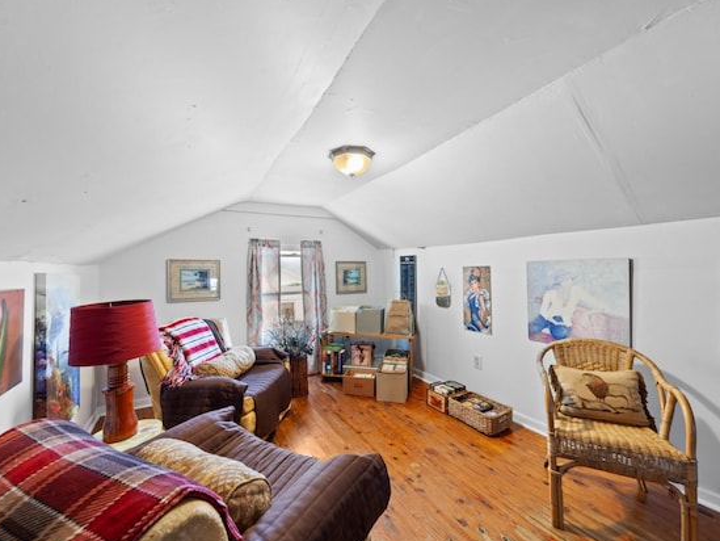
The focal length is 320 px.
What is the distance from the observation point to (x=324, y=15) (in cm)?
88

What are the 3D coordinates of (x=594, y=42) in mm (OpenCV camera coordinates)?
(812, -786, 1089)

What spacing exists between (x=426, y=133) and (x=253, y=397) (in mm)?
2096

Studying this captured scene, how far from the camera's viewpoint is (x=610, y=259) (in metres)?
2.11

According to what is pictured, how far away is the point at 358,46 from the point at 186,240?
2934 mm

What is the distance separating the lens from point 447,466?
6.96 ft

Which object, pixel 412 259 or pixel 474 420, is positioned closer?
pixel 474 420

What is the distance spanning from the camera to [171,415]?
213 centimetres

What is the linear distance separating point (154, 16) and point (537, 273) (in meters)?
2.72

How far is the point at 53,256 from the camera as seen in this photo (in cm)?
177

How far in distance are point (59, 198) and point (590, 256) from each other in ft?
9.53

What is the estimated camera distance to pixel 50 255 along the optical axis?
1711mm

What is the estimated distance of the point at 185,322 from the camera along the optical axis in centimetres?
268

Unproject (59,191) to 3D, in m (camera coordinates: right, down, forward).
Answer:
(-0.98, -0.26, 1.05)

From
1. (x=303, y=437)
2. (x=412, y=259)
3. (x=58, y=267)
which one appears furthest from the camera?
(x=412, y=259)

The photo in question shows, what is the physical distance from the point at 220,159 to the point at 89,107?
0.91 meters

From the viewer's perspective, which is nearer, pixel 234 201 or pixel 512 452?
pixel 512 452

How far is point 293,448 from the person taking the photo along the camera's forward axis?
2.36 meters

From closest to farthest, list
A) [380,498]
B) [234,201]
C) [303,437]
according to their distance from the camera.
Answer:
[380,498] < [303,437] < [234,201]

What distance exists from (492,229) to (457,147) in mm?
1019

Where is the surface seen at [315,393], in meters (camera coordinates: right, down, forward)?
(-0.48, 1.33, 3.42)

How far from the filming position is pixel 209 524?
2.15 ft

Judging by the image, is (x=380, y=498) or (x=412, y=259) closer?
(x=380, y=498)
